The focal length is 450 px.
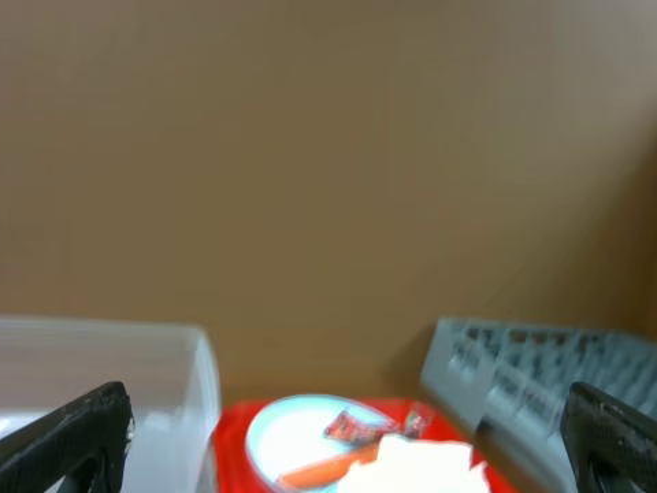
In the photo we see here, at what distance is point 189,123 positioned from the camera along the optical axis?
0.559 meters

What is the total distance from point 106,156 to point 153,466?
34.9 cm

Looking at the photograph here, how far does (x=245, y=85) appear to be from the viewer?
569mm

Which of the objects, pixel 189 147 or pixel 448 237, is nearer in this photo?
pixel 189 147

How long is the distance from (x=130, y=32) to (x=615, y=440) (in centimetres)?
59.2

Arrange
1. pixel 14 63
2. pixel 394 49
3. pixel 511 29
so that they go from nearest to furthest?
pixel 14 63 < pixel 394 49 < pixel 511 29

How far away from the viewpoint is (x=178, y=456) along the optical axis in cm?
44.1

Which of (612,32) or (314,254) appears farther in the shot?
(612,32)

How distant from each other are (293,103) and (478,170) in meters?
0.317

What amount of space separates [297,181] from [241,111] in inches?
4.56

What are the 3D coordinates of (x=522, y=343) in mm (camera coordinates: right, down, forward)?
(354, 176, 790)

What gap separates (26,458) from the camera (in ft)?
0.221

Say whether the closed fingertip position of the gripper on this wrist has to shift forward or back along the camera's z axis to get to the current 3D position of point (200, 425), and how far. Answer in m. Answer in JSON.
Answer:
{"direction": "forward", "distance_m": 0.249}

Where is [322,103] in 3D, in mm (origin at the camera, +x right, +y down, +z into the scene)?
(-8, -194, 603)

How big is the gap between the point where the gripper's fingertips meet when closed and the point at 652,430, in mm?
55

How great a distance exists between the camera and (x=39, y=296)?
1.809 feet

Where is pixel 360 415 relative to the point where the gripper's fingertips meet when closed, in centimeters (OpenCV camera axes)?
(3.7, 17.7, 45.5)

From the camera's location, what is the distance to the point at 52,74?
50.4 cm

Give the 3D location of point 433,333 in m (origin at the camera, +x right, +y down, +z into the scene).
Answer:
(0.179, 0.148, 0.748)

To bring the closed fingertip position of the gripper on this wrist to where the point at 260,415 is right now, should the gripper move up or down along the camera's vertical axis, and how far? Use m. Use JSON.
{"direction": "down", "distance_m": 0.156}

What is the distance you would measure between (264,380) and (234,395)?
2.37 inches

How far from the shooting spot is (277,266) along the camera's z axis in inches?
25.02

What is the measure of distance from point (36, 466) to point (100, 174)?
53.6 cm

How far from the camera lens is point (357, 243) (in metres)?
0.666

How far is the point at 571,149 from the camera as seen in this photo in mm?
756

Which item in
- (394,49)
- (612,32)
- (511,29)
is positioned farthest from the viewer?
(612,32)

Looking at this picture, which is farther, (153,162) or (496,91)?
(496,91)
